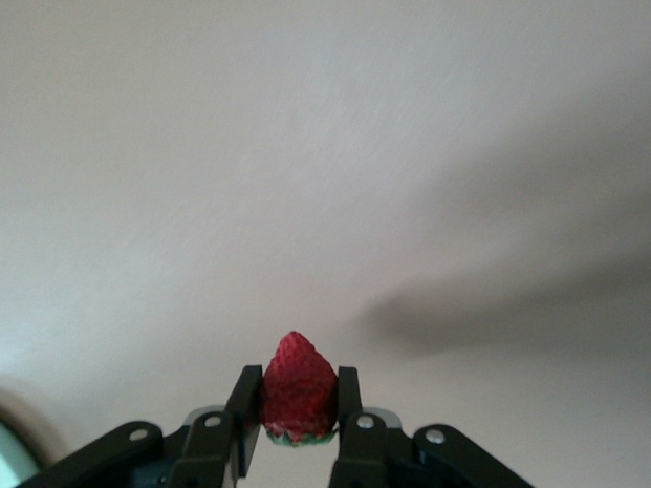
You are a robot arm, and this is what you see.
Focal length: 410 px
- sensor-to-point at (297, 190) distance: 21.4 cm
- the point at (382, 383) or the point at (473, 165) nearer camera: the point at (473, 165)
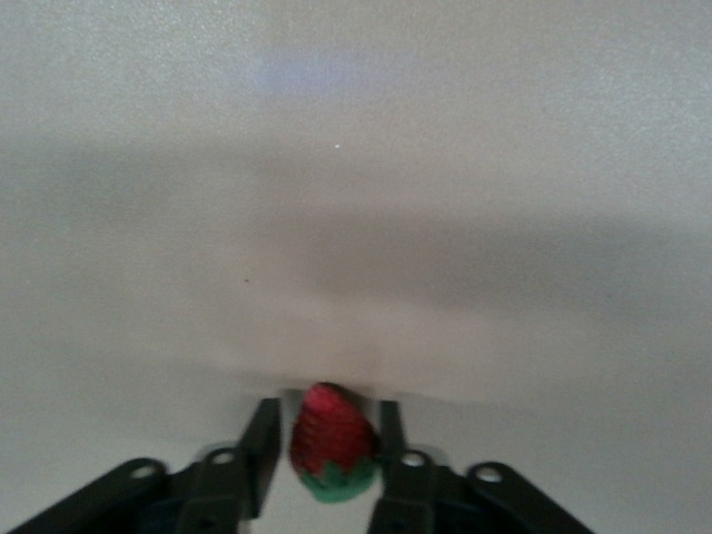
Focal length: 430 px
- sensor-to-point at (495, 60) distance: 13.2 cm
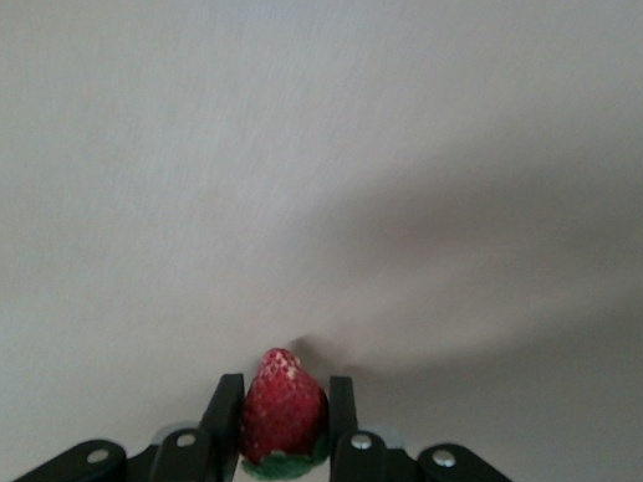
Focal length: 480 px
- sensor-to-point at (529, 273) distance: 15.6 cm
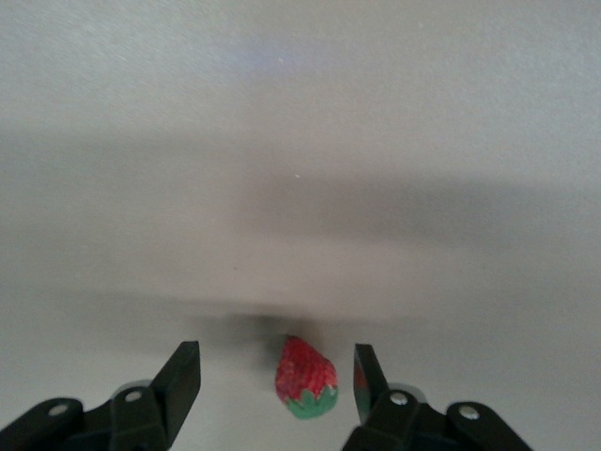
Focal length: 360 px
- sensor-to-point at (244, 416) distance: 21.2 cm
